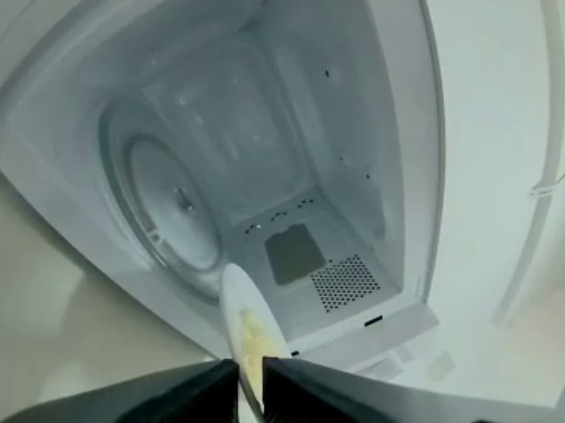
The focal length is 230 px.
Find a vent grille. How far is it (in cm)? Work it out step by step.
Location: (346, 282)
Endpoints: (318, 293), (369, 271)
Span in pixels = sqrt((369 - 318)^2 + (293 - 271)^2) = 56 px
Real span: about 6.5 cm
Depth = focal length * real span / span in pixels = 230 * 6.5 / 56 = 26.7 cm
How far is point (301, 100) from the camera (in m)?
0.278
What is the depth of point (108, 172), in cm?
14.3
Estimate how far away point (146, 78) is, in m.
0.247
